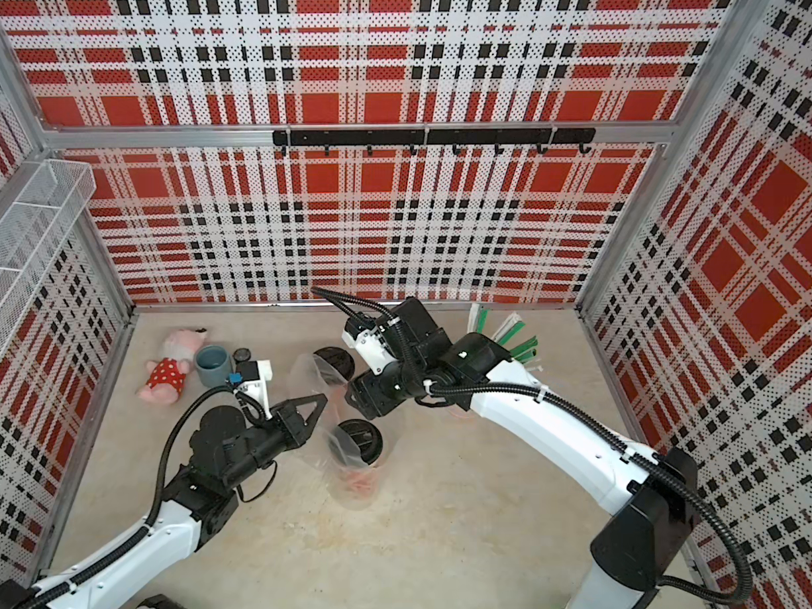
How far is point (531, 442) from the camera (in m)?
0.522
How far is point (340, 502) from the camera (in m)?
0.904
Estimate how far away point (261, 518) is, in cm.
89.2
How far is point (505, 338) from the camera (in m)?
0.941
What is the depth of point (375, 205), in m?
1.069
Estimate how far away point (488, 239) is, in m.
1.147
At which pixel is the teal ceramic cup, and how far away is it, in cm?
(210, 358), 105.7 cm
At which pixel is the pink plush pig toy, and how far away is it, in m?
(165, 382), 1.009 m
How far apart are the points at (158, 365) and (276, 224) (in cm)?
40.8
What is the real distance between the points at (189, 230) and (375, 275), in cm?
46.3
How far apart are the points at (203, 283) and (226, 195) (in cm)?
27.4
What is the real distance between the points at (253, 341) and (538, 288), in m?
0.730
